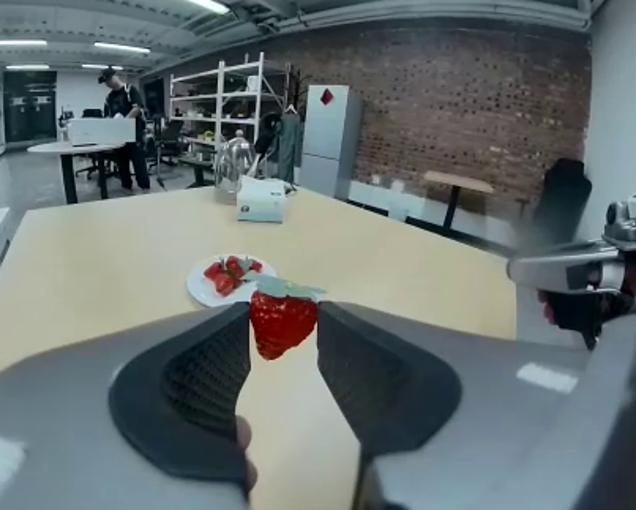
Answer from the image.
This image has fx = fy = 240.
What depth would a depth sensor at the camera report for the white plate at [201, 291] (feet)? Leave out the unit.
1.2
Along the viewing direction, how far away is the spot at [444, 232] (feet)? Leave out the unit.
7.9
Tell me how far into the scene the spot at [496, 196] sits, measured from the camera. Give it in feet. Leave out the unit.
7.8
